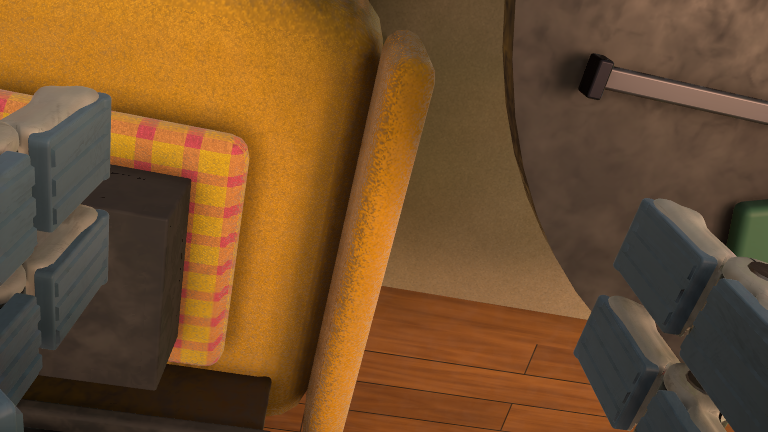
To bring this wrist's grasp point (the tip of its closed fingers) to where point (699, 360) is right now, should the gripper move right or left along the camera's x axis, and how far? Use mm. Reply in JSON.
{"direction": "right", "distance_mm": 63}

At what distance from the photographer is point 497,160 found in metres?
1.54

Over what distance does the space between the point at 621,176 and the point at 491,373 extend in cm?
129.3

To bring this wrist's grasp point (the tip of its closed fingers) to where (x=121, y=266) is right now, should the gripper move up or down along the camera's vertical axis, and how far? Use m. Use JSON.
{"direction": "down", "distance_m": 0.067}

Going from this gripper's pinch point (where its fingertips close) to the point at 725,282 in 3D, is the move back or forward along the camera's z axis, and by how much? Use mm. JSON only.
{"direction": "back", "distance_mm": 34}

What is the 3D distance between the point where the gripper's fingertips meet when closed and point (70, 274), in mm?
65

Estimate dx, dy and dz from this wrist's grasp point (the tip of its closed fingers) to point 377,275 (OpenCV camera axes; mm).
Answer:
(-7, 90, 849)

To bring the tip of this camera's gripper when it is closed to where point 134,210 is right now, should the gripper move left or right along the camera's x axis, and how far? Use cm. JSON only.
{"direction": "left", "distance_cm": 34.1}

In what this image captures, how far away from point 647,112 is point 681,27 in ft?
0.30

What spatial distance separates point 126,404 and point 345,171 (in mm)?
586

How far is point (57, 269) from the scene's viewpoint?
120 mm

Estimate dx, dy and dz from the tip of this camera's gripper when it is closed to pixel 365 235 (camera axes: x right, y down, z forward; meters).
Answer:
(-0.025, 0.025, 0.811)

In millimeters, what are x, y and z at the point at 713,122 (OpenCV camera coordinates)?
(359, -102, 677)

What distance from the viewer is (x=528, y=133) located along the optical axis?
675 millimetres

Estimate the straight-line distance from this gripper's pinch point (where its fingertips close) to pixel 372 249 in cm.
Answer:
82.1

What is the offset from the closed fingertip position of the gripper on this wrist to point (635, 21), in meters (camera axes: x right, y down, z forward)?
(0.256, -0.201, 0.475)

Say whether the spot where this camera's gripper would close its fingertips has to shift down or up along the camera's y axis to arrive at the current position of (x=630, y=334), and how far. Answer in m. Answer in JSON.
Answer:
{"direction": "down", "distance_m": 0.022}

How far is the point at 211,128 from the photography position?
1023mm

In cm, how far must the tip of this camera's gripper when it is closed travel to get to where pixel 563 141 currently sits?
57.5

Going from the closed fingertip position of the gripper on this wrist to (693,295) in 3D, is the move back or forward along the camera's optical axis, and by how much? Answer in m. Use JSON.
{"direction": "back", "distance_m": 0.023}
